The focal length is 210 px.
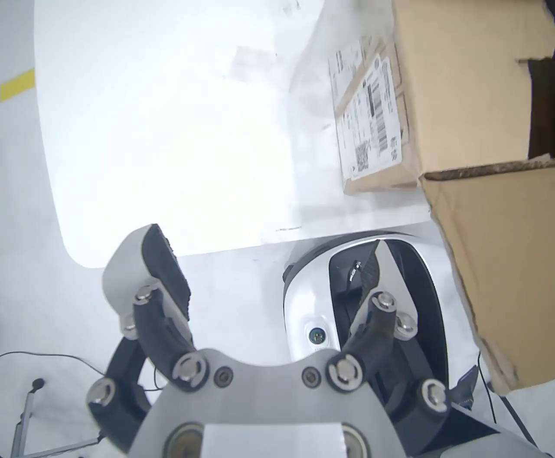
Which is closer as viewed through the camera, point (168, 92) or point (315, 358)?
point (315, 358)

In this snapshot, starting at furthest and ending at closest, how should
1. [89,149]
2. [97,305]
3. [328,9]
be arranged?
[97,305], [89,149], [328,9]

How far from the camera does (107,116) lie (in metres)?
0.290

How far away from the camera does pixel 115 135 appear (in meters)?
0.293

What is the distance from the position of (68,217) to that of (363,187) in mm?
432

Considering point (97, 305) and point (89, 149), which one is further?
point (97, 305)

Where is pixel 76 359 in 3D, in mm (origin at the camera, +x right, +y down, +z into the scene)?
(-1044, 691, 1016)

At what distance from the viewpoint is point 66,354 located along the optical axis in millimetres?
1016

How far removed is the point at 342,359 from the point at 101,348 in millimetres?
1413

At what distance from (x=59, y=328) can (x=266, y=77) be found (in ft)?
4.955

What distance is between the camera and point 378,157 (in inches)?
6.91

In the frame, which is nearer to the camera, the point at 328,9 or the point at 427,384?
the point at 427,384

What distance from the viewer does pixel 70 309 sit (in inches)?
38.81

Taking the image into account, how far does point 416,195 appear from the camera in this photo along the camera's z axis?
0.939 feet

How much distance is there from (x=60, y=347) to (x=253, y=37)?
5.240ft

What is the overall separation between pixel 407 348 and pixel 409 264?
2.135ft

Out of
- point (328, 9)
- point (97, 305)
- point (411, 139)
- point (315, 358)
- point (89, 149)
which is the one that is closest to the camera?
point (315, 358)

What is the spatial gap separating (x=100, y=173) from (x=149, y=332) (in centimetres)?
34.2

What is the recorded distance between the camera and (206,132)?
288mm

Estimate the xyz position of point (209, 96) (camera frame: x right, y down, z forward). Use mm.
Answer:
(-85, -187, 281)

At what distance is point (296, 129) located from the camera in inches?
11.12

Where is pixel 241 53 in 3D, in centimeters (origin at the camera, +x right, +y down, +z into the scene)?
(-4.1, -24.2, 27.2)

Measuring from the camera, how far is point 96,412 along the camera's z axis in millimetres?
59
